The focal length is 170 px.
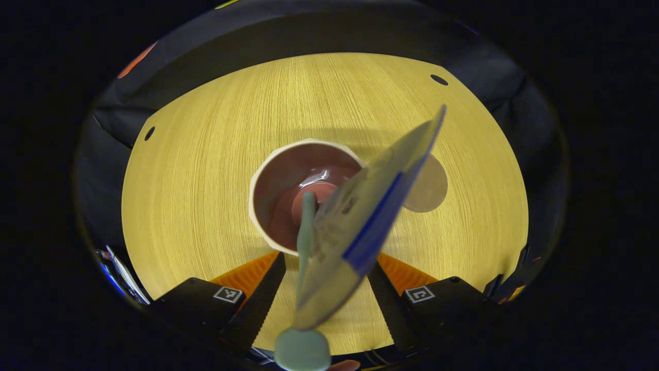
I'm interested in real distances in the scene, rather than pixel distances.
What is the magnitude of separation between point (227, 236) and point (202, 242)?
7.2cm

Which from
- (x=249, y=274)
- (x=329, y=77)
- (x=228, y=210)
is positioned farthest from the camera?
(x=329, y=77)

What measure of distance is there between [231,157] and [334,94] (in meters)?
0.27

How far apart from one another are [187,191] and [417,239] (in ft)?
1.53

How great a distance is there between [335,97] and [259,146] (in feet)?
0.67

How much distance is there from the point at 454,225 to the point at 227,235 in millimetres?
435

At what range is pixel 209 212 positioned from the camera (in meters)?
0.25

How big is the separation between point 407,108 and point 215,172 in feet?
1.47

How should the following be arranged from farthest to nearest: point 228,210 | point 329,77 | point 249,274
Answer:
1. point 329,77
2. point 228,210
3. point 249,274

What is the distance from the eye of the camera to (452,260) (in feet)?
0.78

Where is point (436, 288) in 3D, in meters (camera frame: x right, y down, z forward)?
(0.065, 0.068, 0.065)

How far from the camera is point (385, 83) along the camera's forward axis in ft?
1.10

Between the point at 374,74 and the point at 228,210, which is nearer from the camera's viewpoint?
the point at 228,210

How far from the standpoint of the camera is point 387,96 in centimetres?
32.2

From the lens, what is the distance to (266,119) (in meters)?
0.29

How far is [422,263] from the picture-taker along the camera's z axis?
0.24m

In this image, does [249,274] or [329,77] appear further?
[329,77]

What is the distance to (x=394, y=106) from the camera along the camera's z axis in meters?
0.31

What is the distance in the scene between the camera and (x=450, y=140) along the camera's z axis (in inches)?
11.92

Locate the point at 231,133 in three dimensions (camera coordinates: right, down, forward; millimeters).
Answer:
(-202, -131, 282)

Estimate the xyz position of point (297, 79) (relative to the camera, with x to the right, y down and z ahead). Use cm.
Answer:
(-7.7, -31.3, 32.2)

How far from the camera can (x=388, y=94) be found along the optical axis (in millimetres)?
325

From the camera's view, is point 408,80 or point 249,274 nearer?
point 249,274
